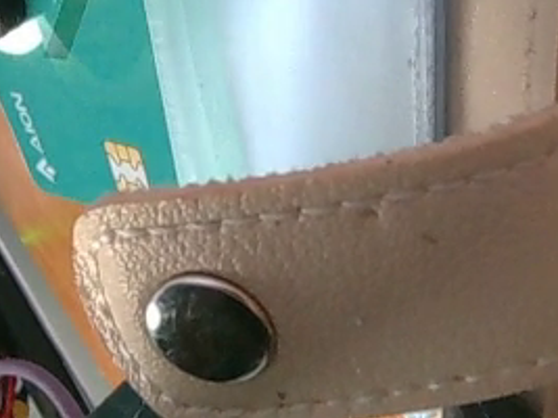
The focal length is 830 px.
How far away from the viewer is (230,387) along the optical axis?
0.062 meters

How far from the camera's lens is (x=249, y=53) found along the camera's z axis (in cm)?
9.8

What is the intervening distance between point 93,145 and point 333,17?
0.211 ft

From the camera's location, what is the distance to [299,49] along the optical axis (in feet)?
0.291

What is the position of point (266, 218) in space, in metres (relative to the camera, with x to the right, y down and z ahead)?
(-0.001, 0.001, 0.055)

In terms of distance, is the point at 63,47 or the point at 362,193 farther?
the point at 63,47

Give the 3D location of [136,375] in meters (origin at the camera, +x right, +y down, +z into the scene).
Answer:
(-0.011, 0.013, 0.065)

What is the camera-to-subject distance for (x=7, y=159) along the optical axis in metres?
0.310

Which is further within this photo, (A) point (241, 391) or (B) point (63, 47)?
(B) point (63, 47)

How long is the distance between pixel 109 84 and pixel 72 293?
193 mm

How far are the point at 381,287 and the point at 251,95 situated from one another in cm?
5.1

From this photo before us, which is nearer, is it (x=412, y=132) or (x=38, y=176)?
(x=412, y=132)

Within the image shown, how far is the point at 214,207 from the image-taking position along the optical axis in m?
0.055

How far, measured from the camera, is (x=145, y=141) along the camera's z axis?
126mm

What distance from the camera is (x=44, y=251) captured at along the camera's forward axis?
31.9cm

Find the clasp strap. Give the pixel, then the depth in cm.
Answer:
[375, 274], 5.6 cm

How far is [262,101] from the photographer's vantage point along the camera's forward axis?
0.101 metres
